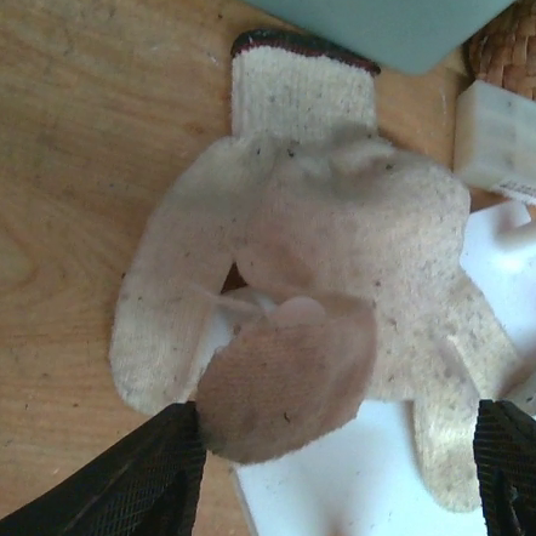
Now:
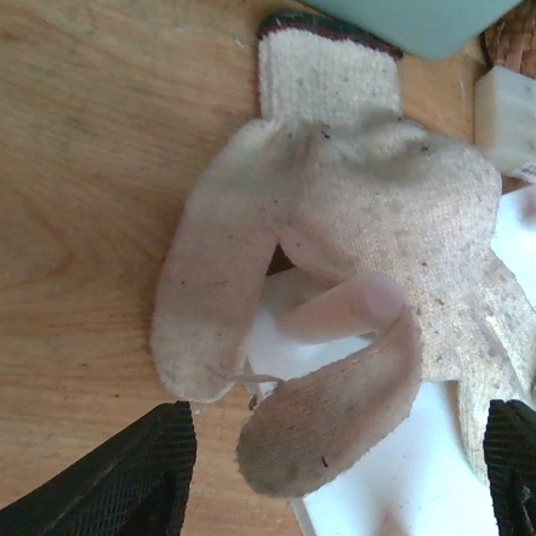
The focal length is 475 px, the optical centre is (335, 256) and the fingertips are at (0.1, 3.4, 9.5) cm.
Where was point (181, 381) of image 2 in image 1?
[136, 393]
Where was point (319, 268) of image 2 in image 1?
[271, 287]
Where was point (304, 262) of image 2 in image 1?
[257, 281]
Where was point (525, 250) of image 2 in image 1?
[499, 267]
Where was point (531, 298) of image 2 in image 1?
[501, 317]
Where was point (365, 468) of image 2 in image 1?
[315, 483]
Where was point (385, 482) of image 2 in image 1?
[334, 496]
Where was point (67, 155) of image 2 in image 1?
[38, 172]
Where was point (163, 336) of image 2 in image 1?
[121, 348]
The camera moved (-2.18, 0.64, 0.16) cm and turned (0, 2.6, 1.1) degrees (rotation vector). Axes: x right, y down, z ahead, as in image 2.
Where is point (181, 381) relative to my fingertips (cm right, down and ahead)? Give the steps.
Same point in image 1: (136, 393)
Lens distortion: small
Corrected for the turn = (136, 393) rotated by (0, -2.6, -1.1) degrees = (113, 400)
Shift in x = 113 - 181 = -68 px
Pixels from centre = 113 - 335 = -222 px
Depth = (focal length · move right - pixels from centre · move ahead) / shift = (475 · (-2.18) - (-222) · 0.16) / (-68) = (-1035.5 - (-35.52)) / (-68) = -999.98 / (-68) = 14.7 cm
Right of the camera = (x - centre x) · depth / focal length = (181 - 335) · 14.7 / 475 = -4.8 cm
Down from the camera = (y - centre y) · depth / focal length = (381 - 256) · 14.7 / 475 = 3.9 cm
Offset = (right, down, depth) - fingertips = (-4.8, 3.9, 14.7) - (0.1, 3.4, 9.5) = (-4.9, 0.5, 5.2) cm
Between the fingers? no
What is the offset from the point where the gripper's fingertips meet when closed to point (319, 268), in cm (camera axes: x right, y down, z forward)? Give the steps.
Same point in image 1: (271, 287)
Lens distortion: small
Corrected for the turn = (271, 287) rotated by (0, -2.6, -1.1) degrees = (250, 289)
Shift in x = 250 - 319 = -69 px
Pixels from centre = 250 - 335 = -85 px
Depth = (focal length · move right - pixels from centre · move ahead) / shift = (475 · (-2.18) - (-85) · 0.16) / (-69) = (-1035.5 - (-13.6)) / (-69) = -1021.9 / (-69) = 14.8 cm
Right of the camera = (x - centre x) · depth / focal length = (319 - 335) · 14.8 / 475 = -0.5 cm
Down from the camera = (y - centre y) · depth / focal length = (268 - 256) · 14.8 / 475 = 0.4 cm
Offset = (right, down, depth) - fingertips = (-0.5, 0.4, 14.8) - (0.1, 3.4, 9.5) = (-0.6, -3.0, 5.3) cm
Between the fingers? no
